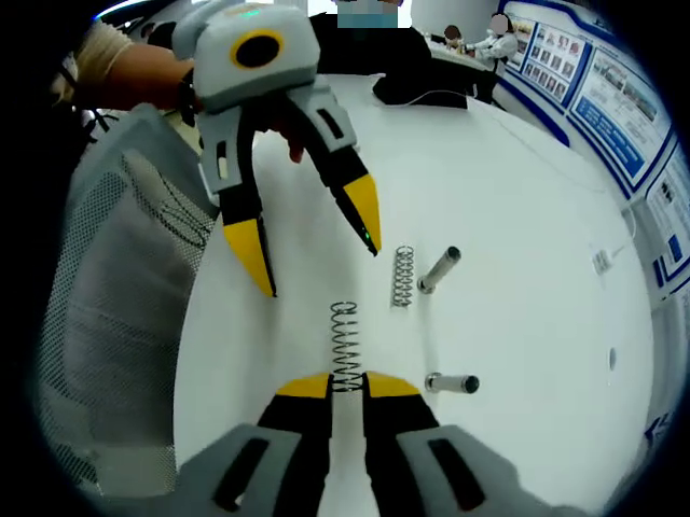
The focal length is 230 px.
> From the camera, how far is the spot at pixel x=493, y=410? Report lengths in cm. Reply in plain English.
The camera is separated from the spot at pixel x=493, y=410 by 14 cm.
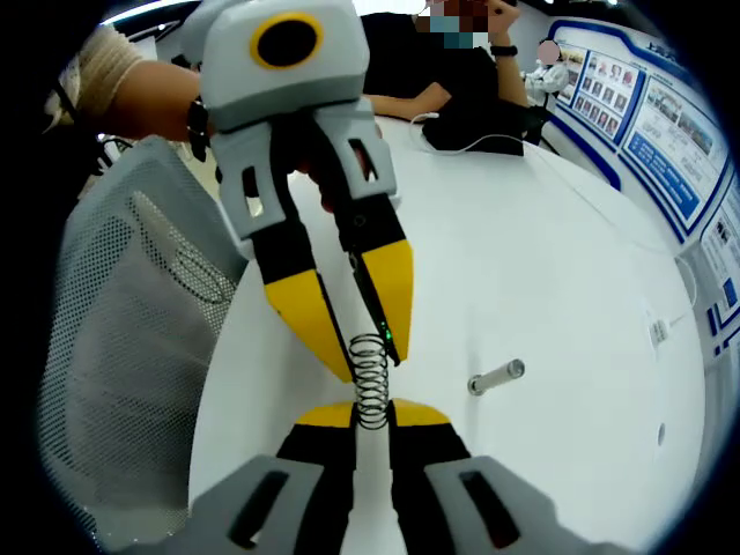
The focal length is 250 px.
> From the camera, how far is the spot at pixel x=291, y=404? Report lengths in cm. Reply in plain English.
The camera is separated from the spot at pixel x=291, y=404 by 15 cm.
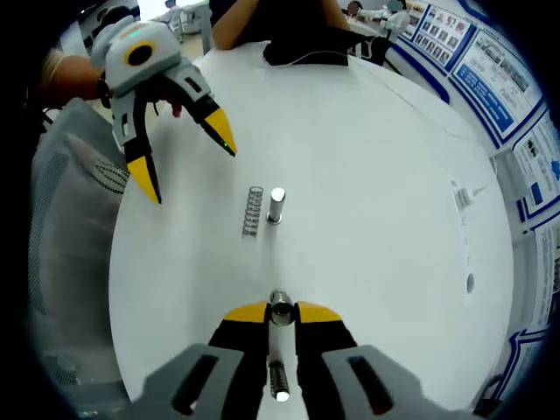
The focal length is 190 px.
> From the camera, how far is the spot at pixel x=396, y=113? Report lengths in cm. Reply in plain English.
The camera is separated from the spot at pixel x=396, y=113 by 31 cm.
